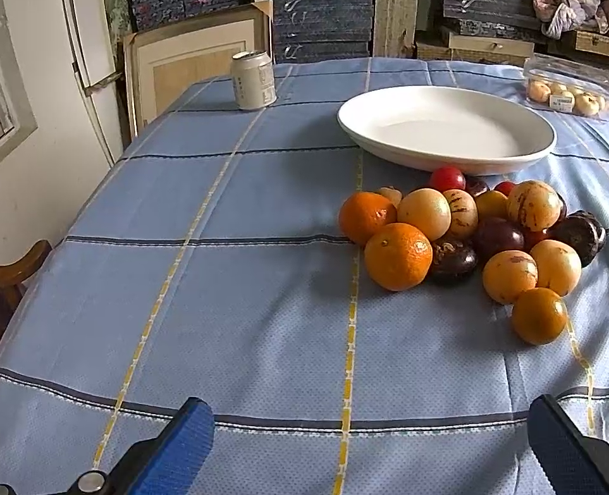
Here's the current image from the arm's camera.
3D dist the point at (x=229, y=315) to the point at (x=416, y=296):
137 mm
the point at (x=416, y=296) camera range:
270 mm
the point at (x=156, y=259) or the point at (x=589, y=34) in front:
the point at (x=156, y=259)
the point at (x=229, y=315) camera depth:
281 mm
the point at (x=80, y=71) depth from viewpoint:
1245 mm
